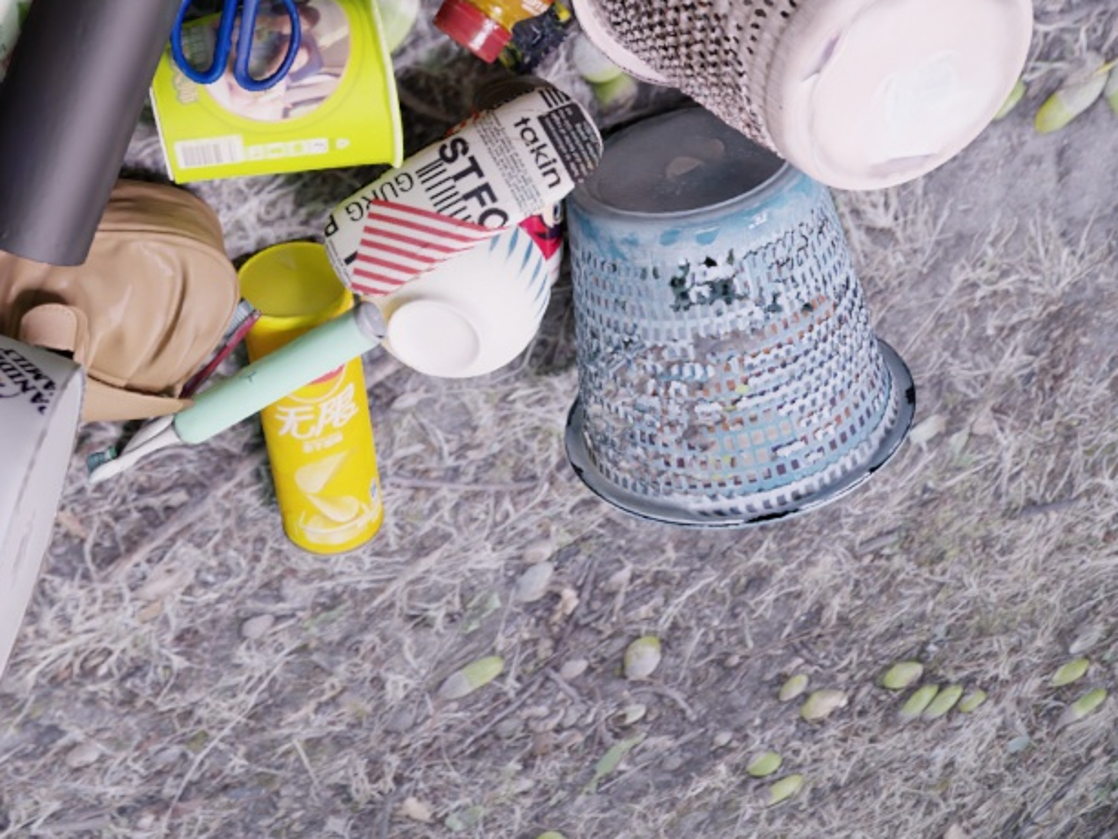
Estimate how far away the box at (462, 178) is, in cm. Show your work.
Opposite edges: (329, 257), (596, 126)
True span across the line of sight ≈ 16.6 cm
Span in the image = √((596 − 329)² + (257 − 126)²) = 297 px
Focal length ≈ 1670 px
Distance from the camera = focal length × true span ÷ span in the image = 1670 × 16.6 ÷ 297 = 93.3 cm
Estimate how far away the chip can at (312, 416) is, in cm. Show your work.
Opposite edges: (285, 242), (336, 553)
True span across the line of sight ≈ 19.7 cm
Span in the image = √((336 − 285)² + (553 − 242)²) = 315 px
Distance from the camera = focal length × true span ÷ span in the image = 1670 × 19.7 ÷ 315 = 104.4 cm
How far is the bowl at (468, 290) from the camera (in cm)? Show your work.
Opposite edges: (381, 342), (561, 240)
True span across the line of sight ≈ 12.4 cm
Span in the image = √((561 − 381)² + (342 − 240)²) = 207 px
Distance from the camera = focal length × true span ÷ span in the image = 1670 × 12.4 ÷ 207 = 100.0 cm
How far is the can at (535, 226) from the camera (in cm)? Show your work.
Opposite edges: (526, 74), (551, 268)
True span across the line of sight ≈ 11.9 cm
Span in the image = √((551 − 526)² + (268 − 74)²) = 196 px
Distance from the camera = focal length × true span ÷ span in the image = 1670 × 11.9 ÷ 196 = 101.4 cm
